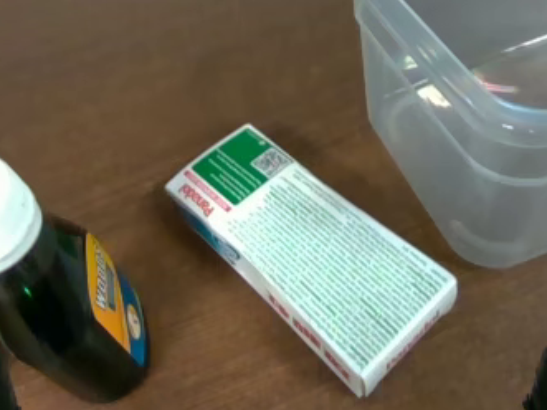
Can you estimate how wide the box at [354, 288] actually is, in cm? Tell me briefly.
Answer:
For the box at [354, 288], the width is 5 cm.
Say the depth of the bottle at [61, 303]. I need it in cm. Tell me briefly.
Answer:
The estimated depth of the bottle at [61, 303] from the camera is 16 cm.
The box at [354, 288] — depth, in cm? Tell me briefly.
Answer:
The distance from the camera to the box at [354, 288] is 20 cm.
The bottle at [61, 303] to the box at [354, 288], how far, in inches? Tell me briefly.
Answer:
The 3D distance between the bottle at [61, 303] and the box at [354, 288] comes to 4 in.
